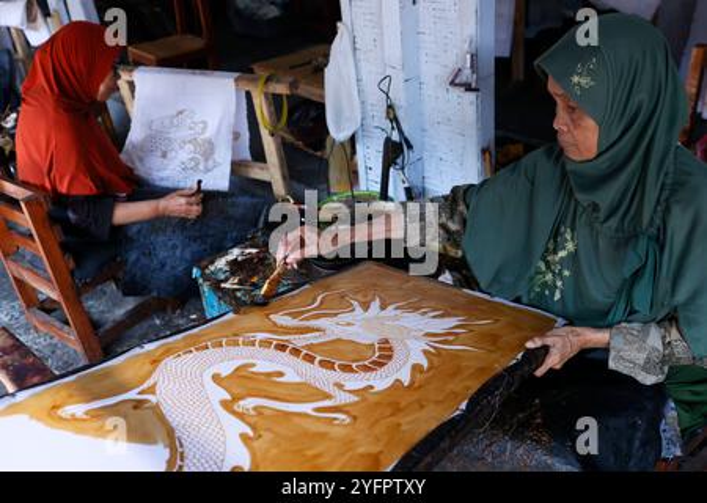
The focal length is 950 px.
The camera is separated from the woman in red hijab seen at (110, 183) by 11 feet.
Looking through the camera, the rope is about 11 feet away.
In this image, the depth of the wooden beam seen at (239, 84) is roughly 11 feet.
